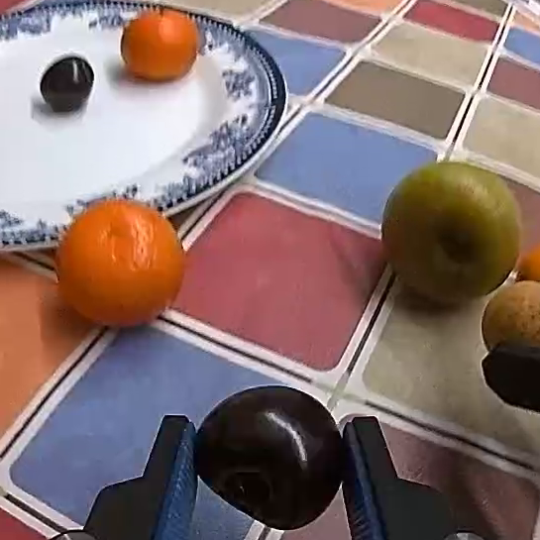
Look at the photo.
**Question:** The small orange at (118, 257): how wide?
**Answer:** about 38 mm

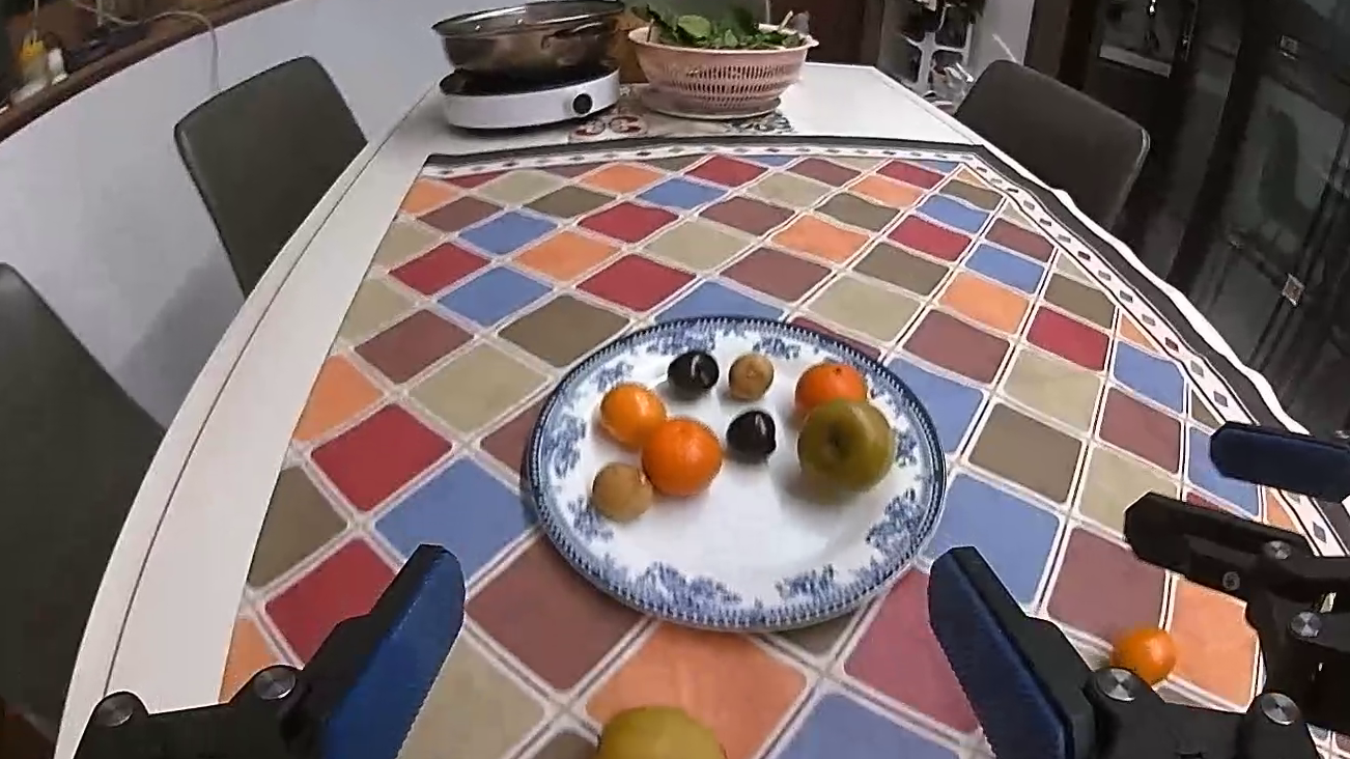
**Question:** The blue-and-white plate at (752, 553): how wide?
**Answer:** about 214 mm

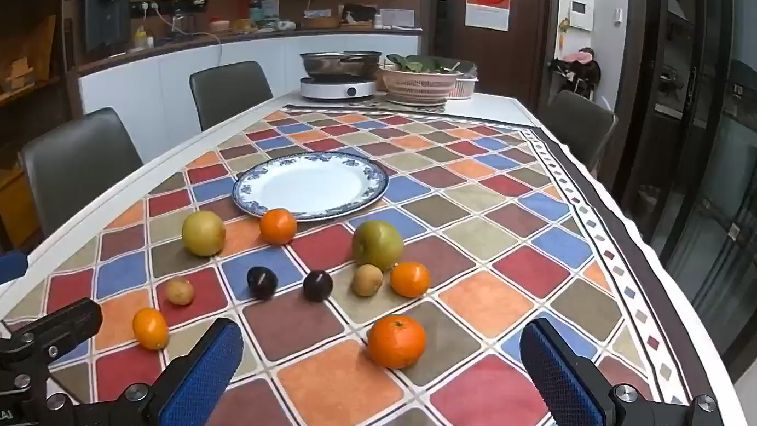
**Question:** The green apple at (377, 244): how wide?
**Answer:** about 47 mm

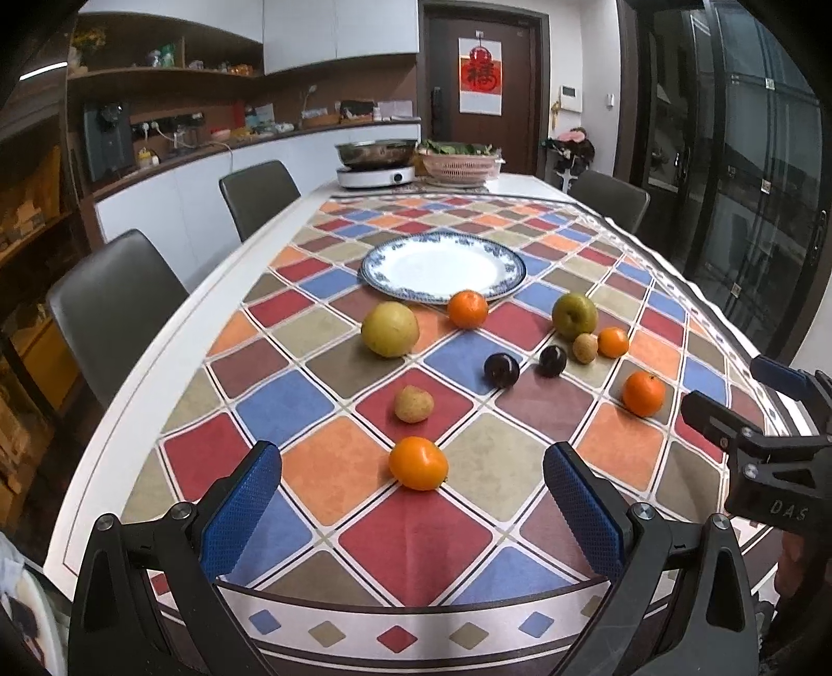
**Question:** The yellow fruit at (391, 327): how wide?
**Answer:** about 46 mm

